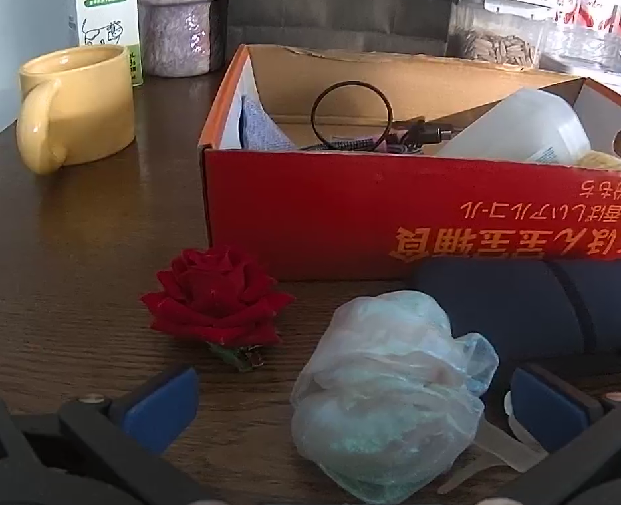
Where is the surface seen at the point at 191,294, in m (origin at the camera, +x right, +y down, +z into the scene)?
(-0.048, 0.017, 0.196)

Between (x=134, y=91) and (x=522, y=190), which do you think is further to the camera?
(x=134, y=91)

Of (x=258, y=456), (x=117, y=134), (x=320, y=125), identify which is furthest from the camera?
(x=320, y=125)

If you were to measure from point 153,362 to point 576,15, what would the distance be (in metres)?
0.654

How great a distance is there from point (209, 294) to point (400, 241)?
9.4 cm

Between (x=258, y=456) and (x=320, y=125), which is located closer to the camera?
(x=258, y=456)

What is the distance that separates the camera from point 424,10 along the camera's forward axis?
0.503 metres

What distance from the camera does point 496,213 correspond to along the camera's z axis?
0.738 ft

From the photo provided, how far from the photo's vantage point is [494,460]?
162 millimetres

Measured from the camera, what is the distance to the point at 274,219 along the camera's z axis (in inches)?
8.76

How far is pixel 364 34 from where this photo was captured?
526 mm

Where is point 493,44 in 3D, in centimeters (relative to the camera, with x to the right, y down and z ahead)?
(20.9, -24.3, 51.5)

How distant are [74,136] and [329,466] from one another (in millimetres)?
305

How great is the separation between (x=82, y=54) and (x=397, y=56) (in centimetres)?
27.5

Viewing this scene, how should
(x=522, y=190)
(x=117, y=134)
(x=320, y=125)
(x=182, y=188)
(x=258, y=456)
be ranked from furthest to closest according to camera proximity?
1. (x=320, y=125)
2. (x=117, y=134)
3. (x=182, y=188)
4. (x=522, y=190)
5. (x=258, y=456)

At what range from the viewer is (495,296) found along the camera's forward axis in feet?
0.647

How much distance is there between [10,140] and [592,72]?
64.7 centimetres

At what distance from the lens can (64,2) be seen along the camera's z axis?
0.594 meters

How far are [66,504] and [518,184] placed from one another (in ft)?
0.709

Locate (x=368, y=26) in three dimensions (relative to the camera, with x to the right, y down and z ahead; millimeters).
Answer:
(62, -256, 522)

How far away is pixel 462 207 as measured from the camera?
0.222 meters

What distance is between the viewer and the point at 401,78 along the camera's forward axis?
40.7 centimetres

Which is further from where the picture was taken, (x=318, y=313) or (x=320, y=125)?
(x=320, y=125)
